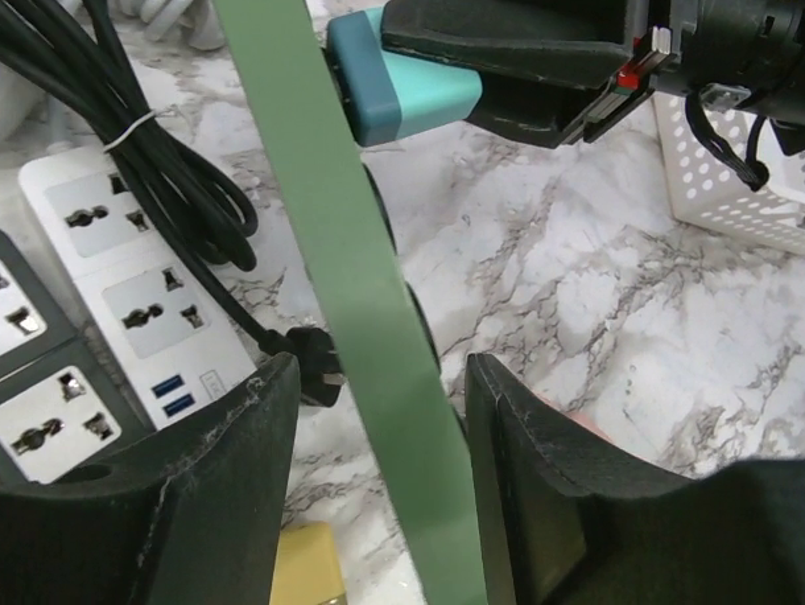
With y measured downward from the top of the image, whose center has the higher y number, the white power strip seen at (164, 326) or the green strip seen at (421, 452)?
The green strip

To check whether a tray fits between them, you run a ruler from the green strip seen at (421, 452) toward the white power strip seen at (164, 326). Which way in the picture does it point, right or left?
Left

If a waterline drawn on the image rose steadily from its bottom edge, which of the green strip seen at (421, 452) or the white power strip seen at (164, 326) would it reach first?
The green strip

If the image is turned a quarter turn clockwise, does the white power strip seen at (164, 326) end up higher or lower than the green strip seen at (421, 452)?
Higher

